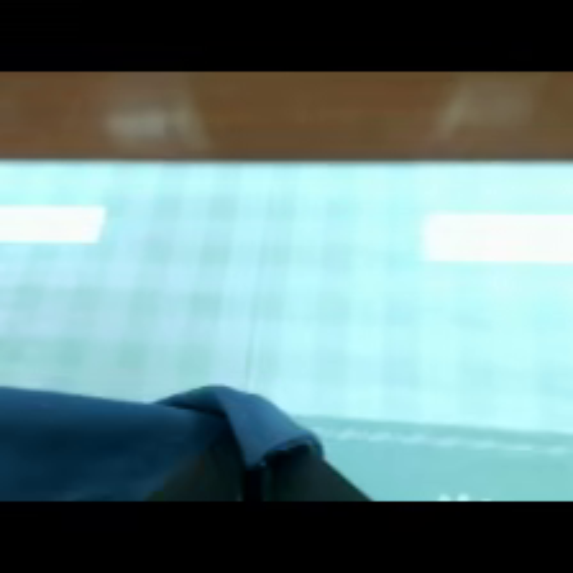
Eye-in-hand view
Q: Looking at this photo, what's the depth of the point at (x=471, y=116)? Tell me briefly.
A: Looks like 80.0 cm.
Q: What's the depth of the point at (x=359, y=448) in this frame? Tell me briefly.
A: About 61.7 cm.
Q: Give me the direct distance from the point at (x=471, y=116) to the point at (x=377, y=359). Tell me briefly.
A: approx 38.4 cm
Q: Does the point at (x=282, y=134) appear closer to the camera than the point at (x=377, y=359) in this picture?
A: No.
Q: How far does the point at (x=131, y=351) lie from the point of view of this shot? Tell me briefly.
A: 69.9 cm from the camera.
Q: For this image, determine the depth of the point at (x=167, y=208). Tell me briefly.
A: Roughly 79.6 cm from the viewpoint.
